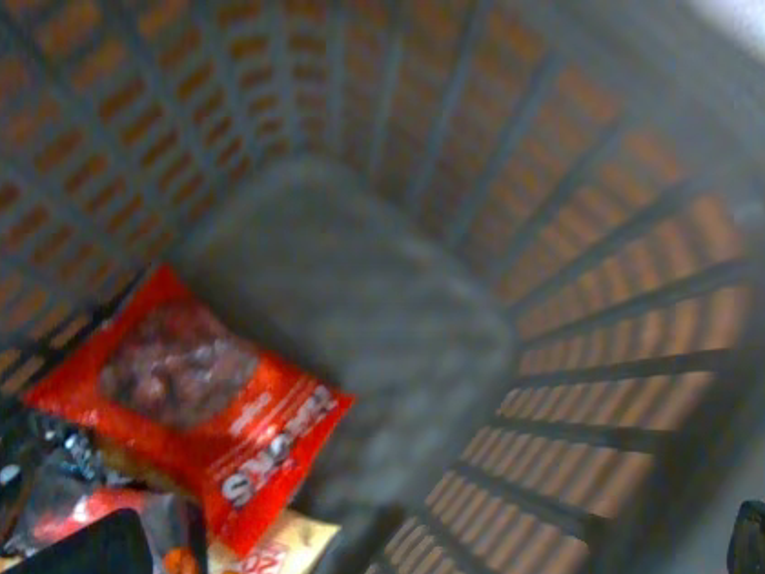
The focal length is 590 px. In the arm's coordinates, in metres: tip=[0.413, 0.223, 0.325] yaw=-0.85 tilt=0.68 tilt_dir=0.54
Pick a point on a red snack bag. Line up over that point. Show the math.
Red snack bag: pixel (217, 416)
Going straight down, the gripper lands at: (373, 473)
Error right in the picture: about -0.094 m
Error up in the picture: about 0.033 m
Picture right, in the arm's axes = (cos(yaw), sin(yaw)) = (cos(-0.85), sin(-0.85)) = (0.660, -0.751)
Picture up, in the arm's axes = (-sin(yaw), cos(yaw)) = (0.751, 0.660)
Move = error right * picture right + error up * picture up = -0.094 * (0.660, -0.751) + 0.033 * (0.751, 0.660) = (-0.037, 0.092) m
New position = tip + move = (0.413, 0.223) + (-0.037, 0.092) = (0.376, 0.315) m
Distance to move = sqrt((-0.037)^2 + 0.092^2) = 0.099 m
Already lined up (within 0.02 m)? 0.099 >= 0.02, so no
